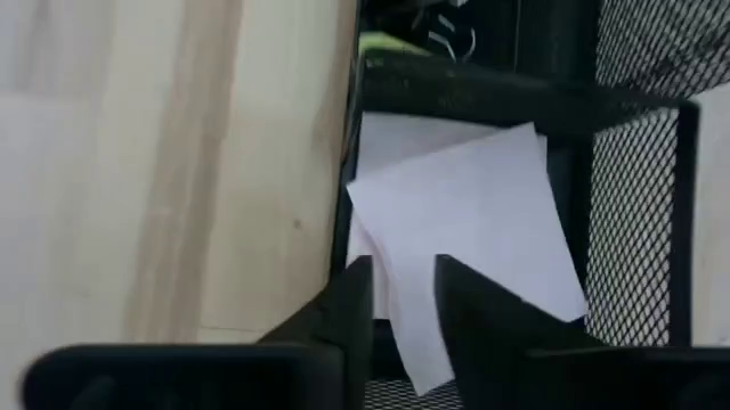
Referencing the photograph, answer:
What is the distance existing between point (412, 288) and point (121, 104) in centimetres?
13.3

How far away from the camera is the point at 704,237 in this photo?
168 millimetres

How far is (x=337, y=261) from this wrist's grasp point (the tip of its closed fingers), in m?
0.04

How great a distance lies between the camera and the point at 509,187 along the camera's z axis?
0.495 feet

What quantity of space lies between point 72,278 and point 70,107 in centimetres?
6.4

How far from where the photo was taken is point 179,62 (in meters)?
0.14

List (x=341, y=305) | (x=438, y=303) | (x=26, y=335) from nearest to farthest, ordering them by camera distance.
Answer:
1. (x=341, y=305)
2. (x=438, y=303)
3. (x=26, y=335)

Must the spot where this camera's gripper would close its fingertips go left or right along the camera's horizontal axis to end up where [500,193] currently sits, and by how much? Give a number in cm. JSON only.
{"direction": "right", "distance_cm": 4.4}

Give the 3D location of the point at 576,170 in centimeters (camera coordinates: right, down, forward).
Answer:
(9.3, -1.6, 16.3)

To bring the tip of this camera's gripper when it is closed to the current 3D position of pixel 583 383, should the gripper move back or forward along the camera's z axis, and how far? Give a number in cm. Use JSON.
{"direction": "back", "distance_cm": 6.8}

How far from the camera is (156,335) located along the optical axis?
0.14 meters

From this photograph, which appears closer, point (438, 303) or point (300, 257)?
point (438, 303)

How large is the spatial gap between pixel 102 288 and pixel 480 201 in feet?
0.49

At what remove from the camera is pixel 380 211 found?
14.3 cm

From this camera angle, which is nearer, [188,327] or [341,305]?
[341,305]

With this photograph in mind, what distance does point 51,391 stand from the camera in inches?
1.36

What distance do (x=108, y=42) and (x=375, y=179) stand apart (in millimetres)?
116

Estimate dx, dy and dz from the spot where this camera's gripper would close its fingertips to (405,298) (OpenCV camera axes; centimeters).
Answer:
(0.4, 1.7, 3.3)

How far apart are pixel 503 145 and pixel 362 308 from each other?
0.349 feet

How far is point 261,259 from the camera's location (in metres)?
0.14

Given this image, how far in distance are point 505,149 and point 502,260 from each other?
4.5 centimetres

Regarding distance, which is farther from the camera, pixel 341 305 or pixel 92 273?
pixel 92 273

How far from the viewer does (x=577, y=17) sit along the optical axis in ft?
0.54

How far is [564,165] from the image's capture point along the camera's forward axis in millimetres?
162

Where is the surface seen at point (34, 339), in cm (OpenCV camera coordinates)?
(-12.0, 4.8, 13.1)

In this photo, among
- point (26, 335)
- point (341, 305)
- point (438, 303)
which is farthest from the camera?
point (26, 335)

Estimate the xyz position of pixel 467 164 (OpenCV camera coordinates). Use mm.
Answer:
(41, -17, 150)
